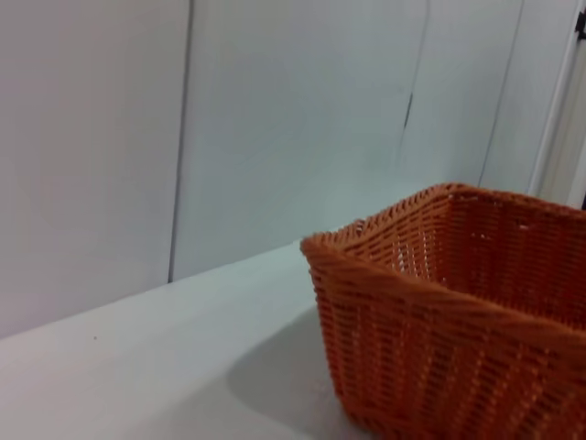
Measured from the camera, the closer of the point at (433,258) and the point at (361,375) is the point at (361,375).
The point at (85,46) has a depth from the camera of 17.8 inches.
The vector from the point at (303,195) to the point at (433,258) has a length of 8.8 inches.
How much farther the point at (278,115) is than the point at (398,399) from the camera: 11.1 inches.
